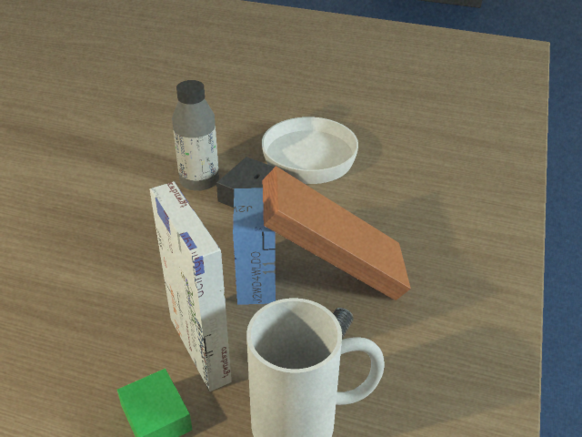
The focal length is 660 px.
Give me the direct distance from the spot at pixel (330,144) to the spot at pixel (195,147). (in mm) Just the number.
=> 191
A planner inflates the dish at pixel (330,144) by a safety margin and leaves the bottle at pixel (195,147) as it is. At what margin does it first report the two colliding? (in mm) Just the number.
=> 58
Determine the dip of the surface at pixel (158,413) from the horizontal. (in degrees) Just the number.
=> 0
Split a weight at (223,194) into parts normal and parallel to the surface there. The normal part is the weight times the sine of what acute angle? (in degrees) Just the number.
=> 0
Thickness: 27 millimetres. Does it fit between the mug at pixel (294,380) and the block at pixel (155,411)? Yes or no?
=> Yes
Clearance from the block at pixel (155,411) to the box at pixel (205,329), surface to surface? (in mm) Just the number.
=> 28
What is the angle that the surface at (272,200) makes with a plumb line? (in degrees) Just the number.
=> 39
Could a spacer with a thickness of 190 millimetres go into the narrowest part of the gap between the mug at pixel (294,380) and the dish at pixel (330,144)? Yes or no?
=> Yes
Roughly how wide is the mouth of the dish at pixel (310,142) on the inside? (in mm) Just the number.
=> 116
